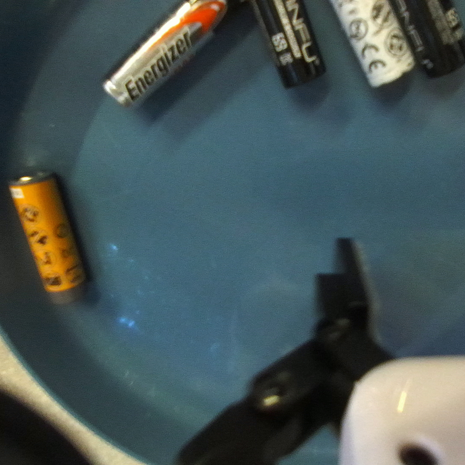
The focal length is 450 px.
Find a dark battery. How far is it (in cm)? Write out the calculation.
Position in the image: (274, 23)
Edges: (268, 45), (311, 27)
Apparent size = √((311 - 268)² + (45 - 27)²) = 47 px
Physical size ≈ 1.3 cm
Distance from the camera = focal length × physical size / apparent size = 450 × 1.3 / 47 = 12.4 cm
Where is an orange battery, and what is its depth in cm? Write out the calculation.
Position in the image: (33, 189)
Edges: (30, 176), (71, 301)
Apparent size = √((71 - 30)² + (301 - 176)²) = 132 px
Physical size ≈ 4.9 cm
Distance from the camera = focal length × physical size / apparent size = 450 × 4.9 / 132 = 16.7 cm
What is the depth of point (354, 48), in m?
0.135
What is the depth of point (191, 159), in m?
0.159
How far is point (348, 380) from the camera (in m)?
0.094
